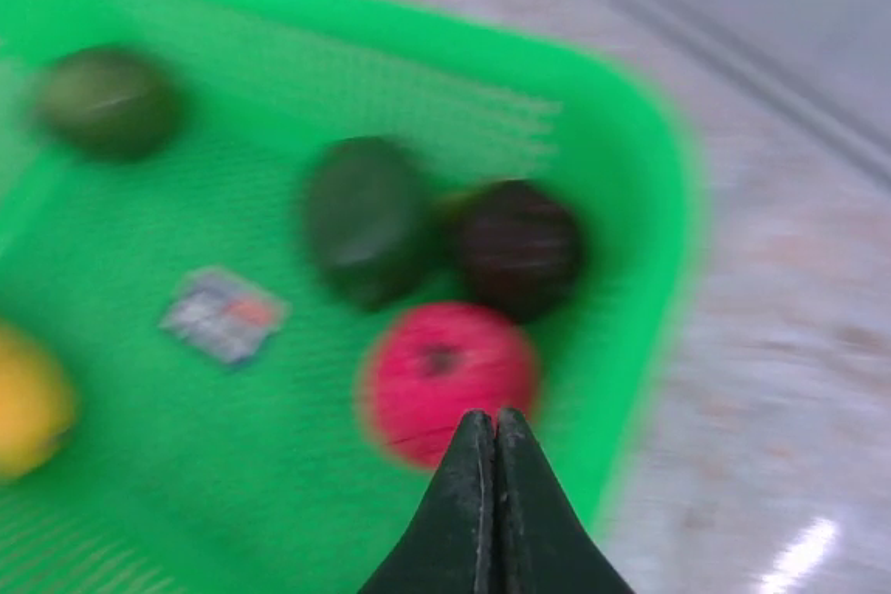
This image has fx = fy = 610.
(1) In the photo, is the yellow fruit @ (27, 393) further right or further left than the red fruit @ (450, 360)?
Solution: left
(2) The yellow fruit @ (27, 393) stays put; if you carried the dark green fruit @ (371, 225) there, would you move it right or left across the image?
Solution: left
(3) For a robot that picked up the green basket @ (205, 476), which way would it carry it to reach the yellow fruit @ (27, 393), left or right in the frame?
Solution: left
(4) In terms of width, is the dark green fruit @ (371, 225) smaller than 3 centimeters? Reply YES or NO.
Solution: NO
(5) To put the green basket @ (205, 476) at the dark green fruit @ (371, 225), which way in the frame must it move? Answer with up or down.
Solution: up
